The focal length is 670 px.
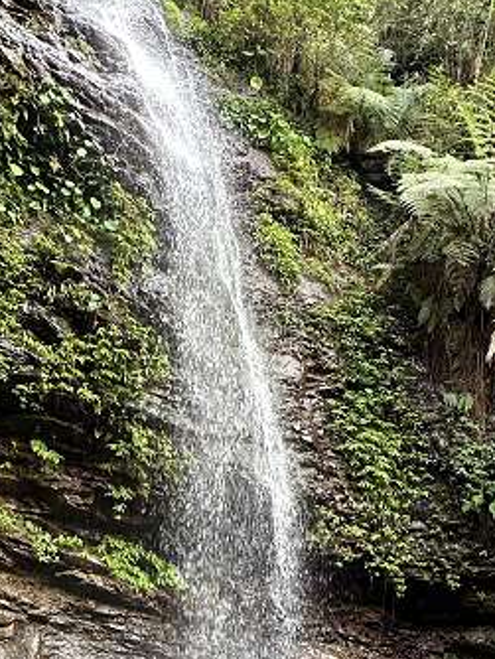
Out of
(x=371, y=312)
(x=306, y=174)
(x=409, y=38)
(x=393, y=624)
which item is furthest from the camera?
(x=409, y=38)

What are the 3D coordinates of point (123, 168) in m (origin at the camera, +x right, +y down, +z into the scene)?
(-1.23, -1.50, 7.15)

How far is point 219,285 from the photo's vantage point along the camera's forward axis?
7.35 metres

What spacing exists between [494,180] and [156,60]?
4.78 m

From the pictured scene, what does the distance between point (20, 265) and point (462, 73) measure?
23.5ft

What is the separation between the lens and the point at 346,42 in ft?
32.6

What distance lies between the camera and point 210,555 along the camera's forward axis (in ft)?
19.1

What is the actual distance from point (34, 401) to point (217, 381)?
6.17 feet

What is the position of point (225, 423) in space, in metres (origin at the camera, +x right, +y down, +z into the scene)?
(-0.21, 0.92, 6.34)

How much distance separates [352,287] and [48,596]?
15.5 ft

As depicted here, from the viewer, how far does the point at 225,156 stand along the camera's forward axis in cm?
890

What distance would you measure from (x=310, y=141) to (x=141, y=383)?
519 centimetres

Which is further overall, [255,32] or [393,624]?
[255,32]

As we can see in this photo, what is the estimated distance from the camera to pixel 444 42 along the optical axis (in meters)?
10.4

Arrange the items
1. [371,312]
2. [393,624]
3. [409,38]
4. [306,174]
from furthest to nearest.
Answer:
[409,38] → [306,174] → [371,312] → [393,624]

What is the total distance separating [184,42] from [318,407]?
5937 millimetres

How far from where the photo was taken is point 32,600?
5.08m

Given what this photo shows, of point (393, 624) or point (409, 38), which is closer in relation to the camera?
point (393, 624)

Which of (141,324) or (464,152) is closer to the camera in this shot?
(141,324)

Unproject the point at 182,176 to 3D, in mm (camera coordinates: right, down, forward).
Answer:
(-712, -1583, 7912)

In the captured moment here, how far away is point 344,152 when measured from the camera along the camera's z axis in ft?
33.0

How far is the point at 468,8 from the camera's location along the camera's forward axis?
401 inches

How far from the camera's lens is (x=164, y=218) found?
7255mm
